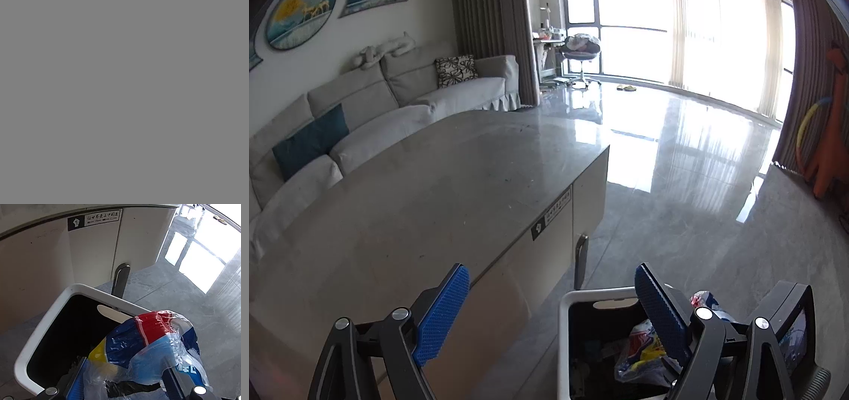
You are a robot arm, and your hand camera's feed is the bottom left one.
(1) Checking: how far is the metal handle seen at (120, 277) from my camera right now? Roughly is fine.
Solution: 466 millimeters
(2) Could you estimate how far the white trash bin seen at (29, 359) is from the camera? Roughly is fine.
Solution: 191 millimeters
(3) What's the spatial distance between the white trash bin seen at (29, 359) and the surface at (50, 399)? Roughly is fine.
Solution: 165 millimeters
